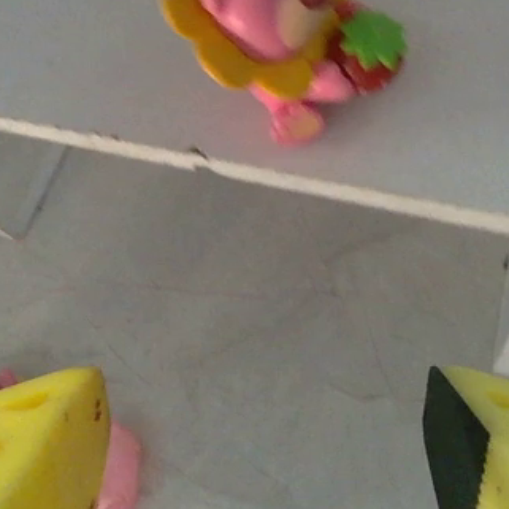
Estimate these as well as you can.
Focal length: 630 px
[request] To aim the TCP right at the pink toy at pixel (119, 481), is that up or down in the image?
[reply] down
